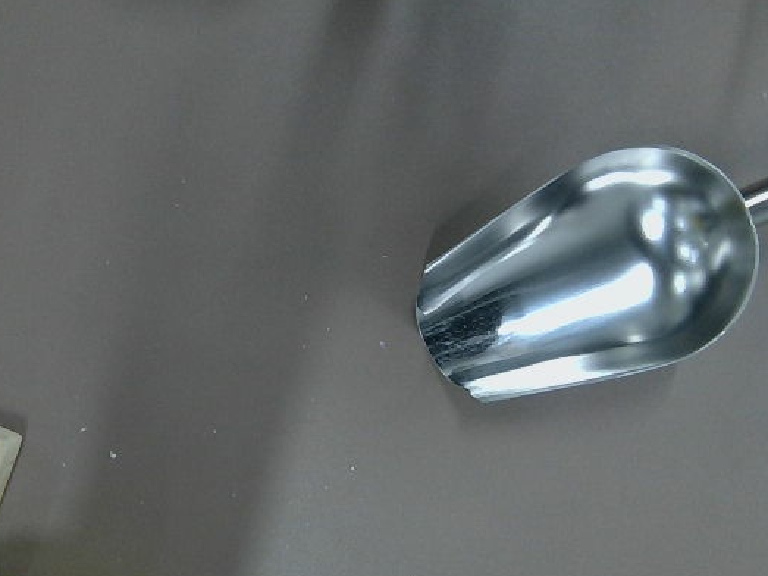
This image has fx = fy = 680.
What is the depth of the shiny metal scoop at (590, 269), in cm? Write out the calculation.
Actual span ~ 15.1 cm
Endpoints: (416, 304), (757, 236)
Apparent span = sqrt((757 - 416)**2 + (304 - 236)**2) = 348 px
Distance = focal length * actual span / apparent span = 680 * 15.1 / 348 = 29.5 cm
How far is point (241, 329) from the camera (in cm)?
33.3
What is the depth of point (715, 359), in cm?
33.1
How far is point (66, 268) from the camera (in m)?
0.333
